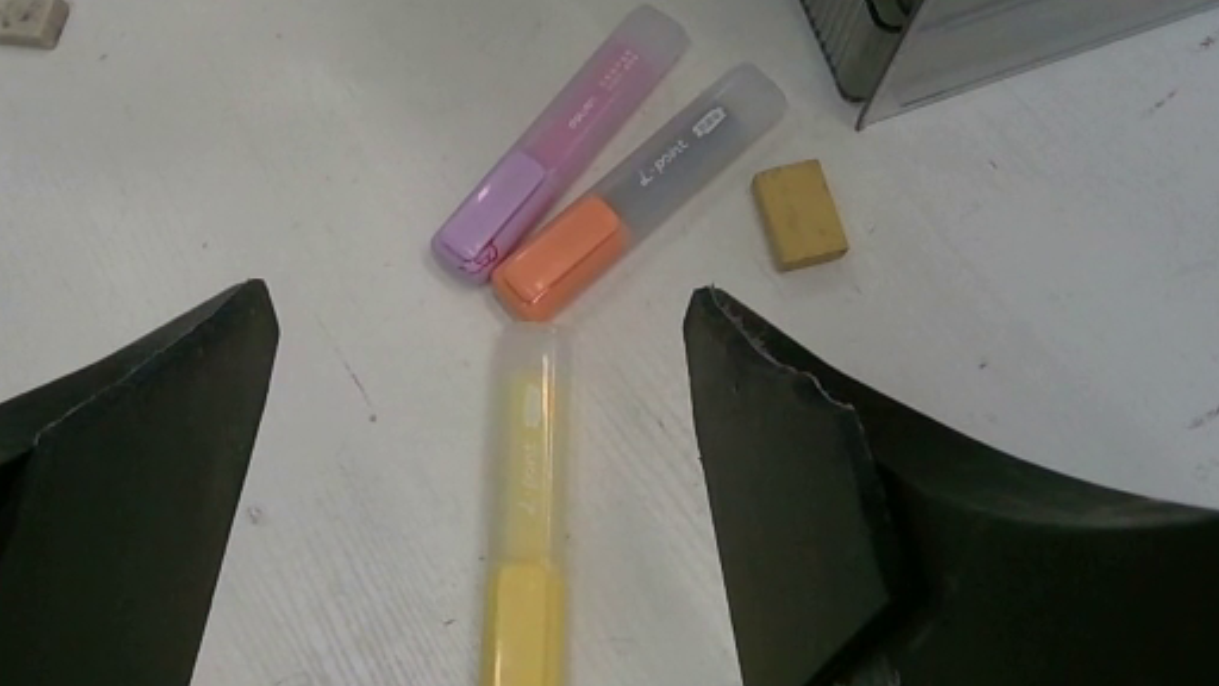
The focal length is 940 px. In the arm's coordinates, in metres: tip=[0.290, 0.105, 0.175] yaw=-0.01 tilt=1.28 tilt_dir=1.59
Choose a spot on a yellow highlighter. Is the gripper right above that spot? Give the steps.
Yellow highlighter: pixel (524, 596)
Spot straight below the gripper: (541, 446)
Error right in the image ≈ -0.005 m
Error up in the image ≈ -0.043 m
Image right, in the arm's axes = (cos(yaw), sin(yaw)) = (cos(-0.01), sin(-0.01)) = (1.000, -0.010)
Image up, in the arm's axes = (-sin(yaw), cos(yaw)) = (0.010, 1.000)
Move = error right × image right + error up × image up = -0.005 × (1.000, -0.010) + (-0.043) × (0.010, 1.000) = (-0.005, -0.043) m
Target = tip + move = (0.290, 0.105) + (-0.005, -0.043) = (0.285, 0.062) m
Length of the move = √((-0.005)² + (-0.043)²) = 0.043 m
Lined up (within 0.02 m)? 0.043 ≥ 0.02, so no
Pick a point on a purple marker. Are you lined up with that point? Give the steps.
Purple marker: pixel (560, 144)
Spot straight below the gripper: (541, 446)
Error right in the image ≈ 0.007 m
Error up in the image ≈ 0.099 m
Image right, in the arm's axes = (cos(yaw), sin(yaw)) = (cos(-0.01), sin(-0.01)) = (1.000, -0.010)
Image up, in the arm's axes = (-sin(yaw), cos(yaw)) = (0.010, 1.000)
Move = error right × image right + error up × image up = 0.007 × (1.000, -0.010) + 0.099 × (0.010, 1.000) = (0.008, 0.099) m
Target = tip + move = (0.290, 0.105) + (0.008, 0.099) = (0.298, 0.204) m
Length of the move = √(0.008² + 0.099²) = 0.099 m
Lined up (within 0.02 m)? 0.099 ≥ 0.02, so no
